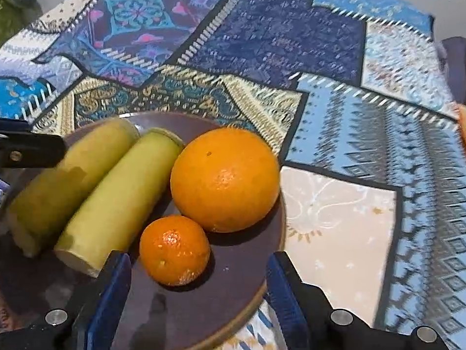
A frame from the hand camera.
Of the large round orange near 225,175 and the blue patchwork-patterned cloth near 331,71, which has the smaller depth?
large round orange

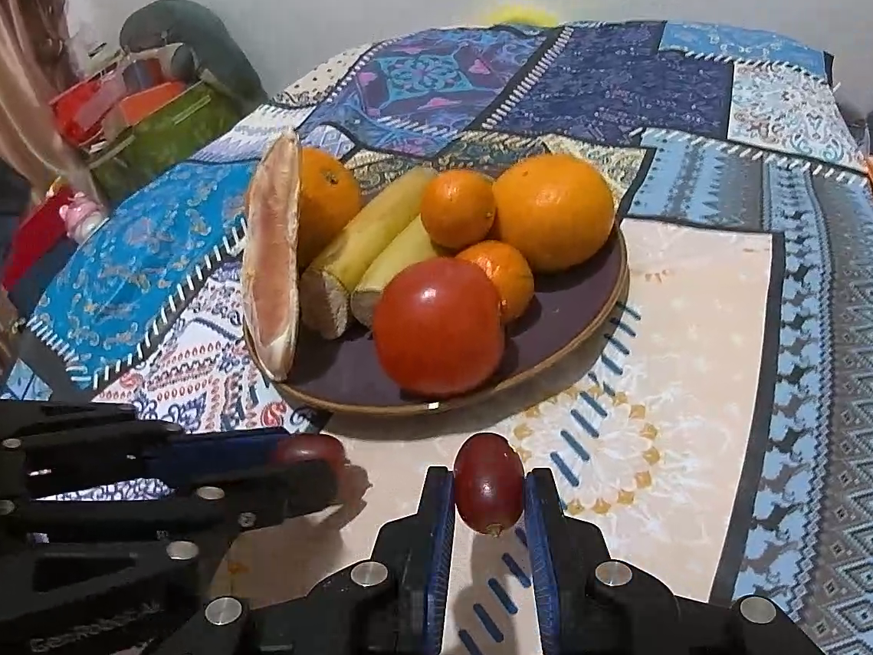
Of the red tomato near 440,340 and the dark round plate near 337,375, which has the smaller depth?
red tomato

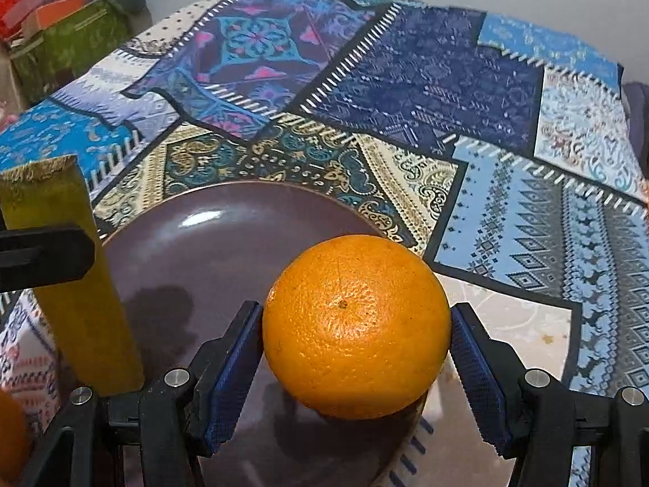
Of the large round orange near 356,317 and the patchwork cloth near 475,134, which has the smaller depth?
large round orange

